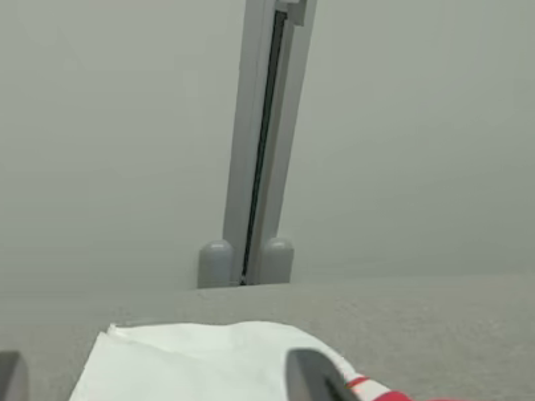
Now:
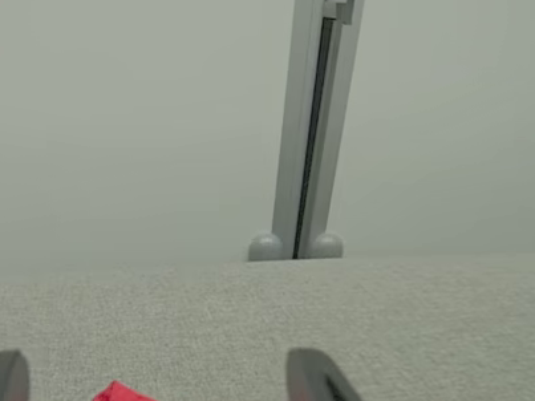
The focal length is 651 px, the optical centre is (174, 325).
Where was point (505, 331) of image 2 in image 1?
[467, 380]
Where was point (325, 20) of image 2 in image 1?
[278, 17]
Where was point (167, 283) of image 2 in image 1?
[119, 325]
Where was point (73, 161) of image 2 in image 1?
[14, 166]
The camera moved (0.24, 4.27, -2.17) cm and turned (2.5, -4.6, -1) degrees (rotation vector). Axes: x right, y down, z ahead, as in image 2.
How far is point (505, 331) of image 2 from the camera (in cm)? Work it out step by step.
Same point in image 1: (467, 380)
Lens distortion: small
Corrected for the turn = (467, 380) rotated by (-2.5, 4.6, 1) degrees = (533, 417)
Disparity in y = 417 - 331 = 86 px
Pixels from centre = 417 - 325 = 92 px
Depth = (focal length * move down - pixels from centre * move ahead) / disparity = (651 * 4.27 - 92 * (-2.17)) / 86 = (2779.77 - (-199.64)) / 86 = 2979.41 / 86 = 34.6 cm
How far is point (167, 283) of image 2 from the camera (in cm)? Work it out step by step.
Same point in image 1: (119, 325)
Lens distortion: small
Corrected for the turn = (119, 325) rotated by (-2.5, 4.6, 1) degrees = (171, 353)
Disparity in y = 353 - 283 = 70 px
Pixels from centre = 353 - 325 = 28 px
Depth = (focal length * move down - pixels from centre * move ahead) / disparity = (651 * 4.27 - 28 * (-2.17)) / 70 = (2779.77 - (-60.76)) / 70 = 2840.53 / 70 = 40.6 cm
